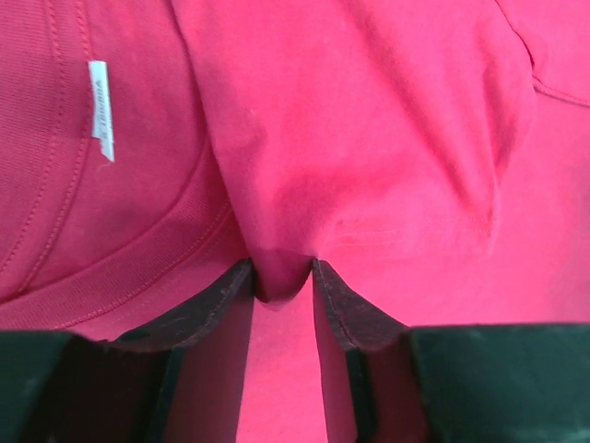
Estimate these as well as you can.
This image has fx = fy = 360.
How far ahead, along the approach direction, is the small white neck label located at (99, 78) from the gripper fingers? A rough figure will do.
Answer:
30 millimetres
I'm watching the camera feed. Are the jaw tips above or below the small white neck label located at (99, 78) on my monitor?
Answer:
below
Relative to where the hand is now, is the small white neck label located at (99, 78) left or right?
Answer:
left
